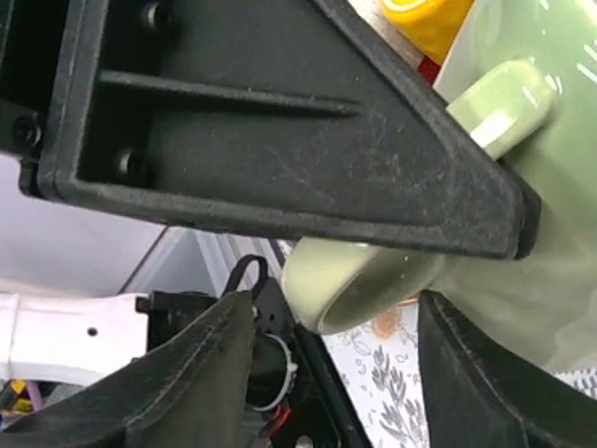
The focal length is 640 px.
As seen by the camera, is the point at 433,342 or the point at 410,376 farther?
the point at 410,376

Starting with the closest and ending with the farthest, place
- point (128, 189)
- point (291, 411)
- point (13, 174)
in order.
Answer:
point (128, 189)
point (291, 411)
point (13, 174)

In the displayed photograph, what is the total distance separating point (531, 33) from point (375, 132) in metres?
0.033

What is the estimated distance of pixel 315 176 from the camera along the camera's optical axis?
114 mm

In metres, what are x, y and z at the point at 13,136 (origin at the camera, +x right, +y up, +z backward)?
(-0.052, 0.016, -0.118)

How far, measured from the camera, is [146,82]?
0.387ft

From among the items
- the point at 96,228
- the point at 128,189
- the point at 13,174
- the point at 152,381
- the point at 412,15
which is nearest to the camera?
the point at 152,381

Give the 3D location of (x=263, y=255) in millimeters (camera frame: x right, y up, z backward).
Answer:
(-34, -32, -644)

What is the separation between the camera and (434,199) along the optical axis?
0.105m

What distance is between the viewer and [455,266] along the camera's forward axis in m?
0.140

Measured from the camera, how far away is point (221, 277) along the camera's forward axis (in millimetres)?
692

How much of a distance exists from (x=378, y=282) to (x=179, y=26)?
0.069 metres

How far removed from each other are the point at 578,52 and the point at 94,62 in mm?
85

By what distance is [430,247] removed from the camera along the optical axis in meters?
0.106

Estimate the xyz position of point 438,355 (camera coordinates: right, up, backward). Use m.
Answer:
(0.025, -0.024, -0.113)

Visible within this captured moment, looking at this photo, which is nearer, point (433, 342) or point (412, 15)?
point (433, 342)

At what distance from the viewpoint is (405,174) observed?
0.354ft

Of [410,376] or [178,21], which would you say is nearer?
[178,21]

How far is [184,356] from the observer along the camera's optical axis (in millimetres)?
103

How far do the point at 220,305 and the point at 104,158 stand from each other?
0.038 metres

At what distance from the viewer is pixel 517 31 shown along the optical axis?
0.363 feet

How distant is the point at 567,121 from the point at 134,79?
0.078 meters
